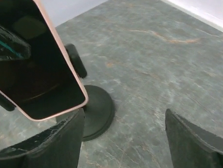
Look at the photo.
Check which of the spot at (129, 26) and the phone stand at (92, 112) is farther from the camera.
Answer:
It's the spot at (129, 26).
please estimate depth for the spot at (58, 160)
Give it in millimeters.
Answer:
The depth is 95 millimeters.
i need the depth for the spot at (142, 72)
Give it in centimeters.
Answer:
About 41.3 centimeters.
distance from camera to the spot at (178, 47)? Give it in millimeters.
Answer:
The depth is 438 millimeters.
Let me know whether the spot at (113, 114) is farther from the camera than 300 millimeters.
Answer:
yes
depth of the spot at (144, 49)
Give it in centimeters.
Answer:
I'd estimate 45.9 centimeters.
